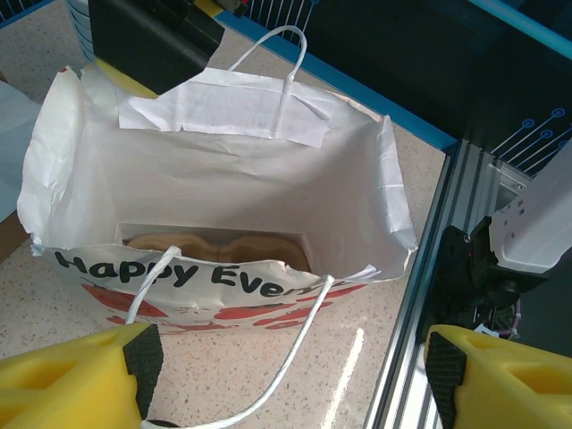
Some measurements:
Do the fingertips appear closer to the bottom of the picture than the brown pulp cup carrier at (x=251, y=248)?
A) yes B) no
A) yes
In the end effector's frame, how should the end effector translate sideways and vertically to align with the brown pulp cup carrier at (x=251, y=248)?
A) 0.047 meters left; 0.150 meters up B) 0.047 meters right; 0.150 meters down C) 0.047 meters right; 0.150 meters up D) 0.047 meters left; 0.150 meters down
D) 0.047 meters left; 0.150 meters down
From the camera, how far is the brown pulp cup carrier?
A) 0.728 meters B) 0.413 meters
B) 0.413 meters
